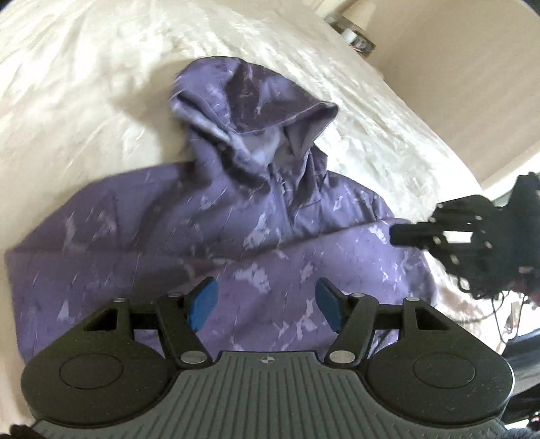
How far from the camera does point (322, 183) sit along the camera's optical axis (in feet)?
0.97

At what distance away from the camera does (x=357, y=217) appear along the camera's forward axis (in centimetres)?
30.5

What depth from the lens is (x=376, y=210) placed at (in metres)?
0.33

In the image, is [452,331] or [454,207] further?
[454,207]

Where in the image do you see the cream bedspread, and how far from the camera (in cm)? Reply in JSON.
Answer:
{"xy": [84, 84], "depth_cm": 20.4}

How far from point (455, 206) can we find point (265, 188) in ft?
0.70

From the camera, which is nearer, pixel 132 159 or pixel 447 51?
pixel 132 159

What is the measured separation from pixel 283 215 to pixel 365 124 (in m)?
0.36

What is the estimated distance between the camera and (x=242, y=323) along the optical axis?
16.9 cm

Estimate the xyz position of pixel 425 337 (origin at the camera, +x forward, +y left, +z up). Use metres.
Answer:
(0.062, -0.049, -0.034)

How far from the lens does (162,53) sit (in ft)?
0.98

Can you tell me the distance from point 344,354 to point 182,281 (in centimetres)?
12.9

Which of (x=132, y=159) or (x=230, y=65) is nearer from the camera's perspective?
(x=132, y=159)

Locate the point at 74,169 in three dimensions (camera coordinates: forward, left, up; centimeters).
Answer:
(16.9, 17.4, 5.3)

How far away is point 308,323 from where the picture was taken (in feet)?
0.61

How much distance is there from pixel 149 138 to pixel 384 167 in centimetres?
39.5

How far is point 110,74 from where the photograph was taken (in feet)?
0.76

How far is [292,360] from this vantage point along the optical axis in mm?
61
